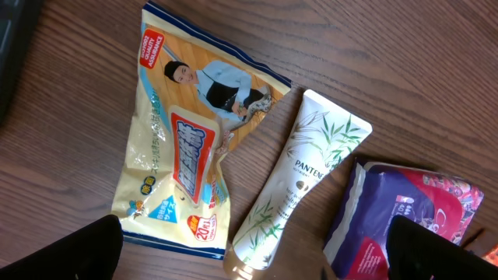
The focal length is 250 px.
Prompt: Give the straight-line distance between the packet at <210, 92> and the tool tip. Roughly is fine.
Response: 0.13 m.

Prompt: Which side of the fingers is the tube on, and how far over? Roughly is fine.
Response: Right 0.08 m.

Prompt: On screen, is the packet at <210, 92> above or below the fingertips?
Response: Above.

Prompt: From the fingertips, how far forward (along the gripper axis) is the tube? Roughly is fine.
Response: 0.15 m.

